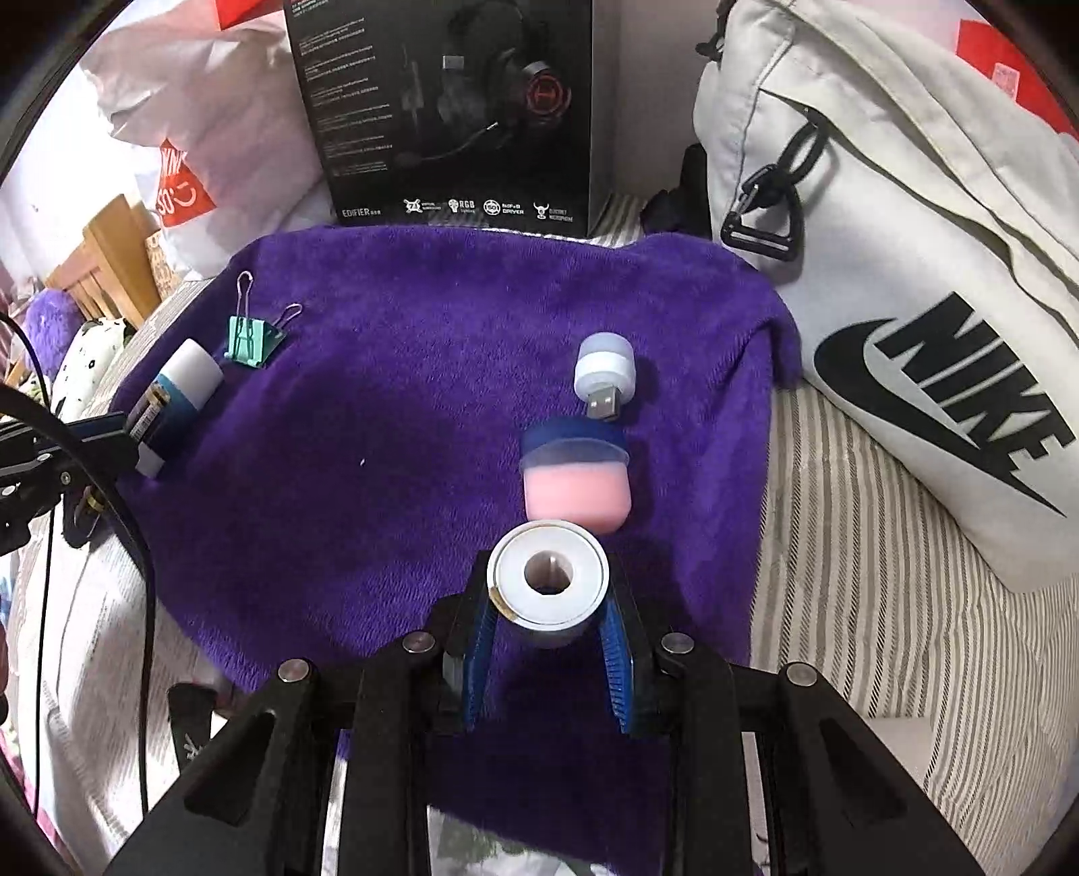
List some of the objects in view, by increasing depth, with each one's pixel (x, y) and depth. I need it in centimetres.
- pink jar with blue lid: [574, 470], 12.8 cm
- purple towel: [318, 506], 14.5 cm
- white USB light: [605, 372], 14.6 cm
- green binder clip: [251, 343], 18.4 cm

